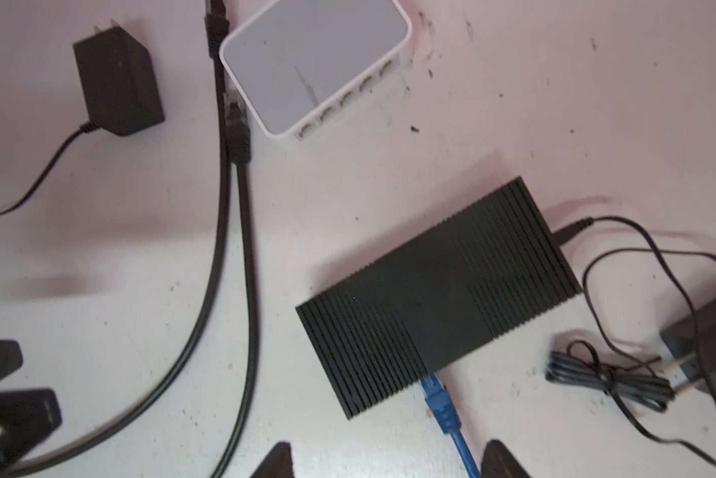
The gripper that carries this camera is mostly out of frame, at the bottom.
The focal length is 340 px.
Query: Give me the fingertip distance to the white switch at (316, 52).
A: 0.455 metres
B: 0.682 metres
C: 0.202 metres
D: 0.303 metres
Result: C
Query: How far ahead, along the approach direction, is the blue plug from the gripper fingers?
A: 0.077 metres
B: 0.108 metres
Result: A
Query: how far from the black ribbed switch at (435, 294) are the gripper tips right now
A: 0.102 metres
B: 0.061 metres
Result: A
Query: Give me the side offset to the blue plug, measured from the fingertips.
A: 0.034 metres right
B: 0.034 metres left
Result: A
